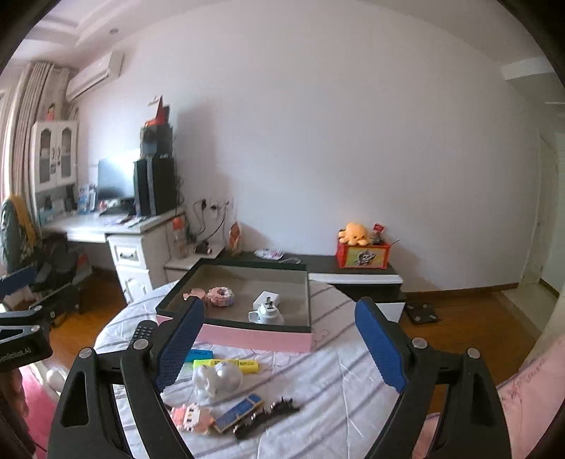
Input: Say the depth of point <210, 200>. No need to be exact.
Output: 57 in
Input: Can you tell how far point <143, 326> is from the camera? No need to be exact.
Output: 13 in
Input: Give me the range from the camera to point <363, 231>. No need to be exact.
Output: 49 in
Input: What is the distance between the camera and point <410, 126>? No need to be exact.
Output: 46 in
